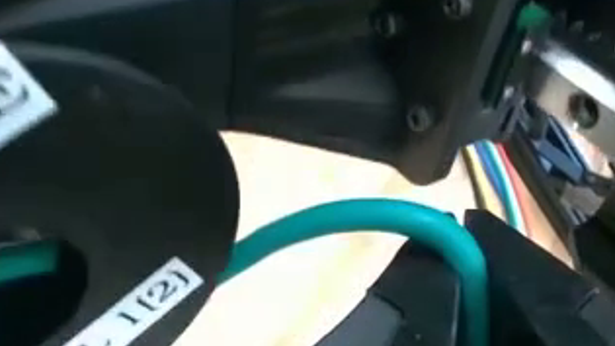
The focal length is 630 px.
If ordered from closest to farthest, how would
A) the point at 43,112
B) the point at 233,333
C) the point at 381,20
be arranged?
the point at 43,112, the point at 381,20, the point at 233,333

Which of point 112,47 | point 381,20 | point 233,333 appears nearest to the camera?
point 112,47

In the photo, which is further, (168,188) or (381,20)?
(381,20)

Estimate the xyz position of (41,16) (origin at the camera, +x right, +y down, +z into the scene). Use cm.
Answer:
(-3.5, -2.1, 8.7)

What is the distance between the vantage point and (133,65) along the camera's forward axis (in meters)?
0.096

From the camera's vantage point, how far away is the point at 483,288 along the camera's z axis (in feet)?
0.257

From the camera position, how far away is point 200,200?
89mm

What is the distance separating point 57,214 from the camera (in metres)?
0.077

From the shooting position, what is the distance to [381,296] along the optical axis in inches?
2.83

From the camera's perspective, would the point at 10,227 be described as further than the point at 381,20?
No

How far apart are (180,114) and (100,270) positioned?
2.3cm

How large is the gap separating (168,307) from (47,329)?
16 mm

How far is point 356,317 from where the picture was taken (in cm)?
6.7

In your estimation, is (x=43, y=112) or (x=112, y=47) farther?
(x=112, y=47)

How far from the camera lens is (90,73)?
7.2 centimetres

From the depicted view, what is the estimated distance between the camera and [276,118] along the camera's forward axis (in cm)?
11.5

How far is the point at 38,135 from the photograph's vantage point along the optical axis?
70 millimetres

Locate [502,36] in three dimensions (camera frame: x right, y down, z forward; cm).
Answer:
(3.4, -2.4, 10.6)

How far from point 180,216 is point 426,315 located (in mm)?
38

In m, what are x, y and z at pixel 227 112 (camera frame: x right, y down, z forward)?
(-0.013, -0.010, 0.109)

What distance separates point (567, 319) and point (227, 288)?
0.255 m

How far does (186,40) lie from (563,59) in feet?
0.210

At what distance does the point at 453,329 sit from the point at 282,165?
28.7 centimetres
